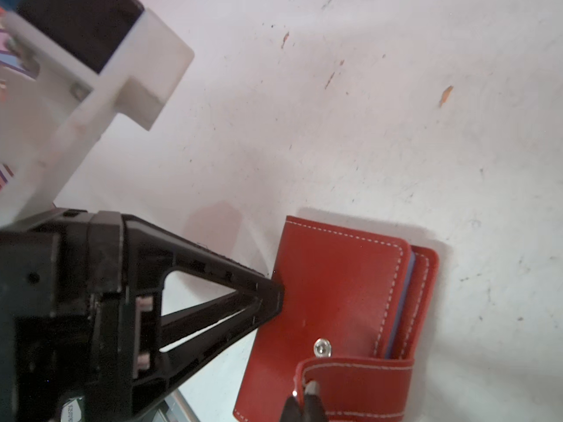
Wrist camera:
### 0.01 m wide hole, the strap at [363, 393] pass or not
No.

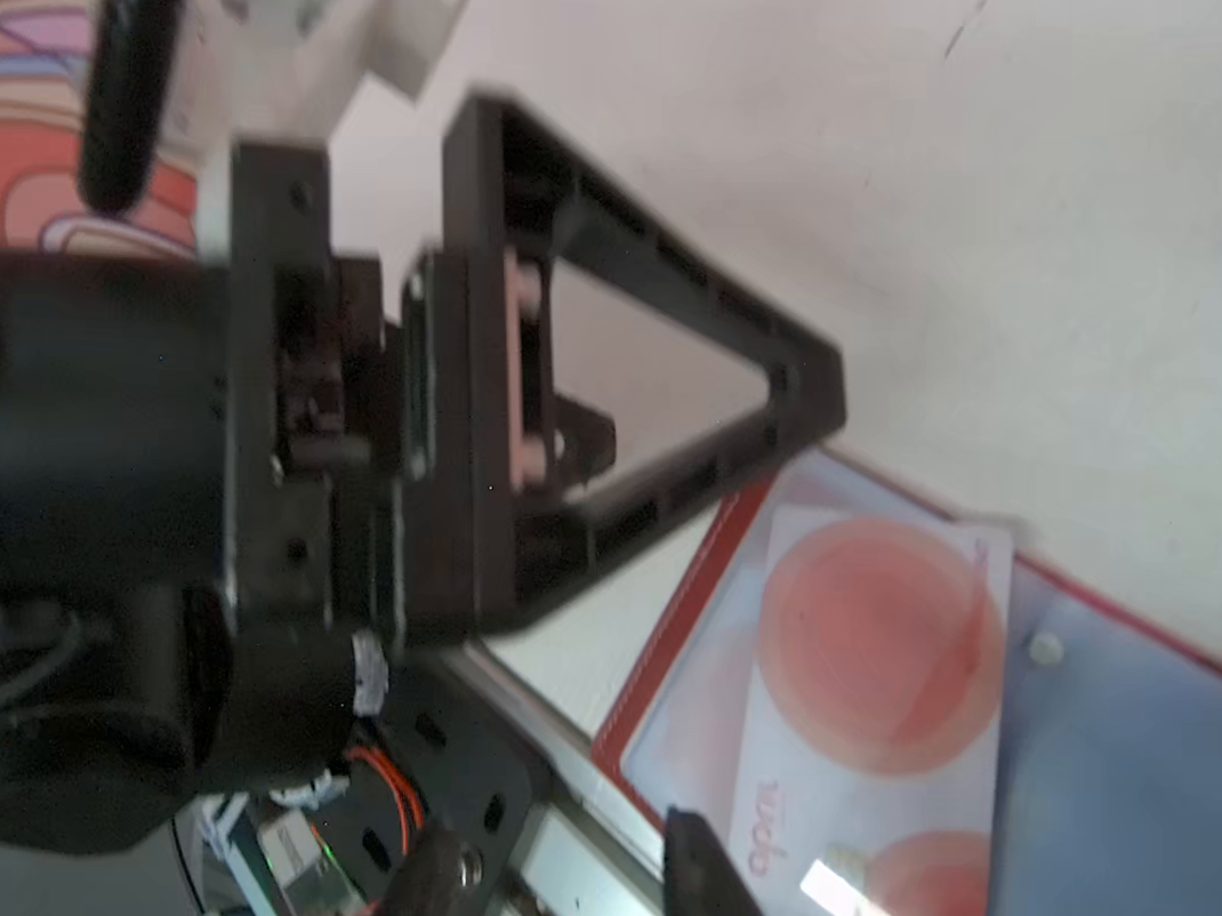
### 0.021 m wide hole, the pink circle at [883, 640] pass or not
No.

